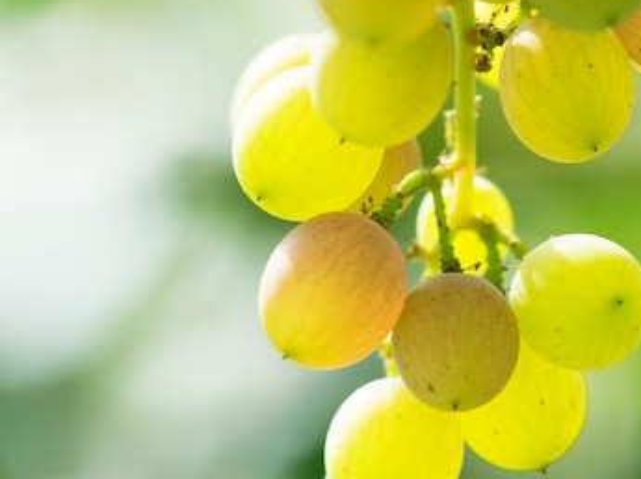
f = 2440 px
the depth at the small grape at (331, 290)? In meters, please. A rough figure will do.
Around 0.31 m.
Between the spot at (456, 296) and the spot at (426, 62), what's the distance? In meters, please. A rough figure will do.
Around 0.04 m.
Depth reading at the spot at (275, 129)? In meters, please. A rough figure will do.
Around 0.33 m.
quick q: the spot at (426, 62) under 0.63 m from the cam? Write 1 for yes and 0 for no.
1
Kindly provide the distance between the spot at (275, 129) and the spot at (350, 303). In meters, please. A rough figure will do.
Around 0.03 m.
How far into the scene is the spot at (456, 296), counting from the camera? In meters, please. A rough figure will do.
Around 0.32 m.
At what distance from the camera does the spot at (350, 303) appear? In meters, please. A rough figure will do.
Around 0.32 m.
